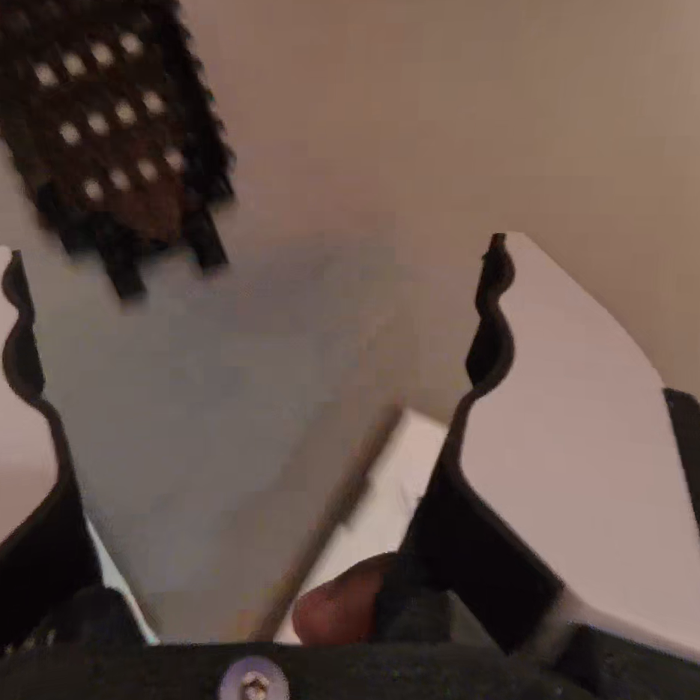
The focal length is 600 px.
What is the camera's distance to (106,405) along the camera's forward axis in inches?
6.80

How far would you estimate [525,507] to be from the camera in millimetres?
76

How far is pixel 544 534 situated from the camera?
0.239ft

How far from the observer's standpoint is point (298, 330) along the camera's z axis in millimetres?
178

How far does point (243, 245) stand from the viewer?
0.167 m

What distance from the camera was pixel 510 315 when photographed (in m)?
0.103
